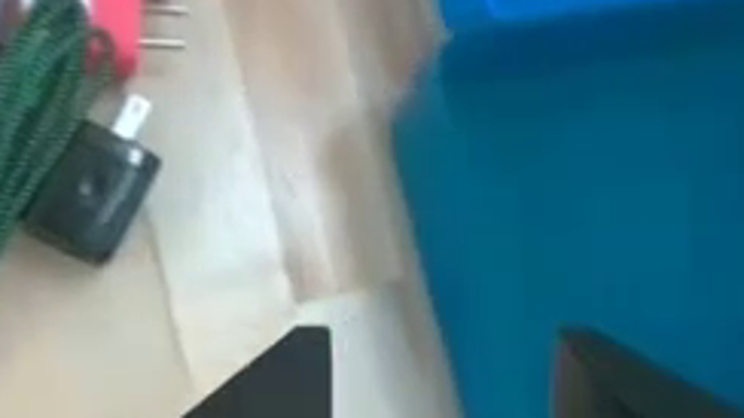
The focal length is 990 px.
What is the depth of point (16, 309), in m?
0.33
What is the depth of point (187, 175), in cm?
35.5
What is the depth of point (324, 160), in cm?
37.2
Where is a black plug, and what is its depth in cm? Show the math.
Position in the image: (86, 205)
Opposite edges: (64, 248), (142, 100)
Apparent size = sqrt((142 - 64)^2 + (248 - 100)^2) = 167 px
Actual size: about 5.5 cm
Distance from the camera = focal length * actual size / apparent size = 990 * 5.5 / 167 = 32.6 cm
